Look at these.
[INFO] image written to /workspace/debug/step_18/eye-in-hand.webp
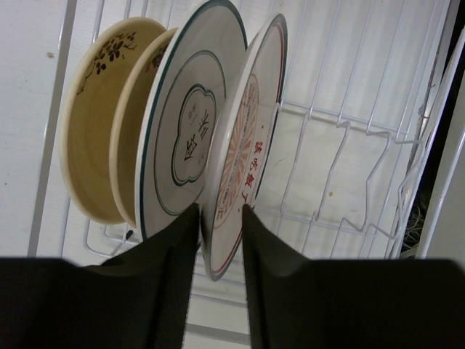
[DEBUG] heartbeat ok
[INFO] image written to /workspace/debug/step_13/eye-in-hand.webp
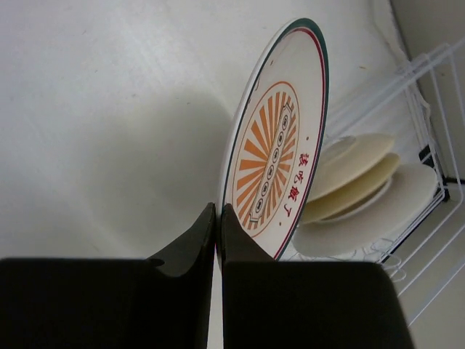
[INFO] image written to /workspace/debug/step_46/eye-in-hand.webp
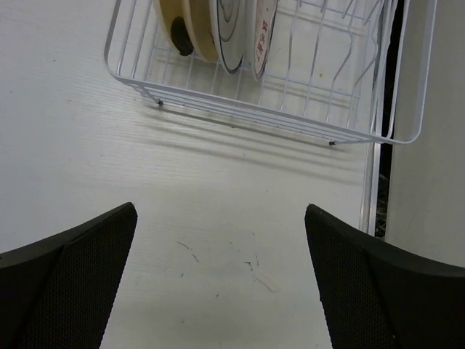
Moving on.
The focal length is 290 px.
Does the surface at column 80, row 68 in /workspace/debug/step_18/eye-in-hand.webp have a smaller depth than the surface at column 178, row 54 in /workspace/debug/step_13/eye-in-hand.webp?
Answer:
yes
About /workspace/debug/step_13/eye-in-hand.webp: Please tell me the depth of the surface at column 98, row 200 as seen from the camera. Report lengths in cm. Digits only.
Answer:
32.2
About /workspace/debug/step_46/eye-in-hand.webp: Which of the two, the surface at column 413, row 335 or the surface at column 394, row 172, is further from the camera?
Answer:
surface at column 394, row 172
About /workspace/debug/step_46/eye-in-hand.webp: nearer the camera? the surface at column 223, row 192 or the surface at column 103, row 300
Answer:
surface at column 103, row 300
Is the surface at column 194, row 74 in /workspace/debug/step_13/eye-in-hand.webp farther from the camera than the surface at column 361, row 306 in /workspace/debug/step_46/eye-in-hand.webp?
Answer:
yes
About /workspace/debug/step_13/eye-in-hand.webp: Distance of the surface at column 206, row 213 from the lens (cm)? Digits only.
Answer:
12.7
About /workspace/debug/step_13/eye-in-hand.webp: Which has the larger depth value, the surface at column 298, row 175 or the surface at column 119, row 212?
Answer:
surface at column 119, row 212
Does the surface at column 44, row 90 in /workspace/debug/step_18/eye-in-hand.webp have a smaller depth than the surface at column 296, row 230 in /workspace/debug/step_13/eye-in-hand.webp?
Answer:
yes
